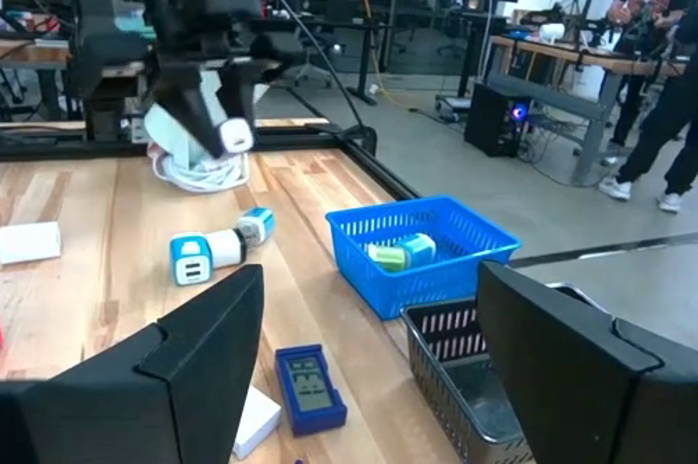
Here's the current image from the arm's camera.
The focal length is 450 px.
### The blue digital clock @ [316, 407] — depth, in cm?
Roughly 29.3 centimetres from the viewpoint.

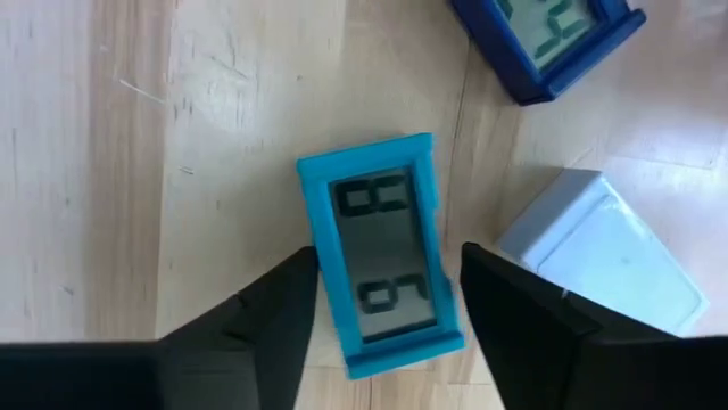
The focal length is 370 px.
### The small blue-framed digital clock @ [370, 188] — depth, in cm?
Roughly 9.7 centimetres from the viewpoint.

